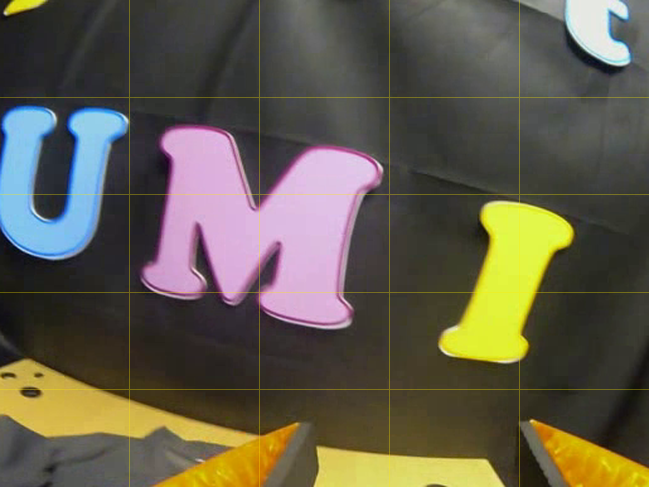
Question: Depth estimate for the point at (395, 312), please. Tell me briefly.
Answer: About 629 mm.

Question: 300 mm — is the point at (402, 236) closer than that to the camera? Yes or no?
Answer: No.

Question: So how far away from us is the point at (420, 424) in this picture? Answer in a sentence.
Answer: That's 676 mm.

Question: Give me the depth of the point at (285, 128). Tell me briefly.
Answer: 604 mm or so.

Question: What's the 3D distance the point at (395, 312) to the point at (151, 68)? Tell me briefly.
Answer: Close to 638 mm.

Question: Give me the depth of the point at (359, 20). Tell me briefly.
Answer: Close to 589 mm.

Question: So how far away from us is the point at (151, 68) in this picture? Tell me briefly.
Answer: Estimated at 610 mm.

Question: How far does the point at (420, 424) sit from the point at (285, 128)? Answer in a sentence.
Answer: It's about 635 mm.

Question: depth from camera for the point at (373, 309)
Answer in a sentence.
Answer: It's about 631 mm away.

